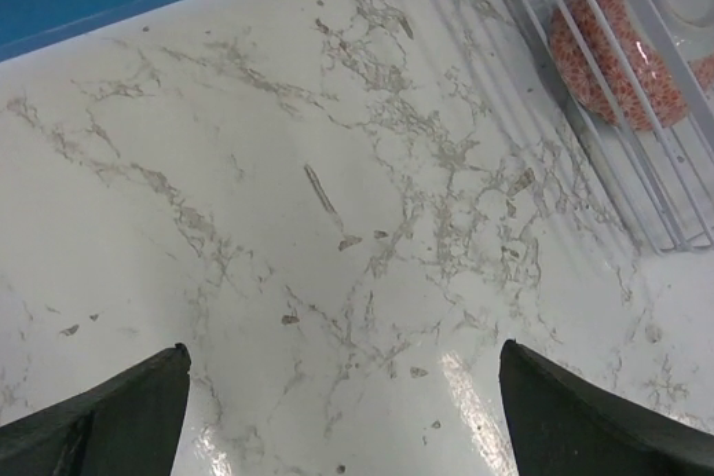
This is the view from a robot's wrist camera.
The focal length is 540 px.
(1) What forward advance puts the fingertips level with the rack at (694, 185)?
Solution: About 0.223 metres.
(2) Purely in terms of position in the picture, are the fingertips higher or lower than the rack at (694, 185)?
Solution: Lower.
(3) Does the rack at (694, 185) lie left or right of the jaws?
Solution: Right.
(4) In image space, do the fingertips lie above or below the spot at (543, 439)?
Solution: Above.
